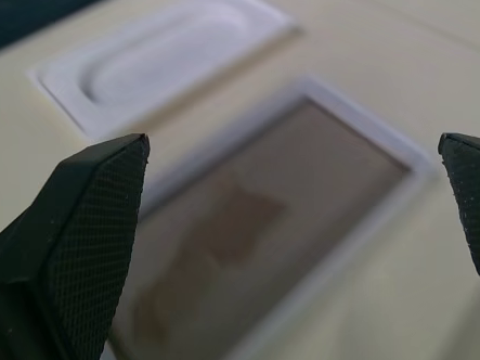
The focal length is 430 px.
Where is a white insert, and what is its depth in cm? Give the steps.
Pixel: (119, 78)
Edges: (60, 107), (266, 4)
Span in the image = sqrt((266 - 60)^2 + (107 - 4)^2) = 230 px
True span: about 16.5 cm
Distance = focal length * true span / span in the image = 430 * 16.5 / 230 = 30.8 cm
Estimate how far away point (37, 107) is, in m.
0.270
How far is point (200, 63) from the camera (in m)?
0.288
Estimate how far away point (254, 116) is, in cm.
25.4
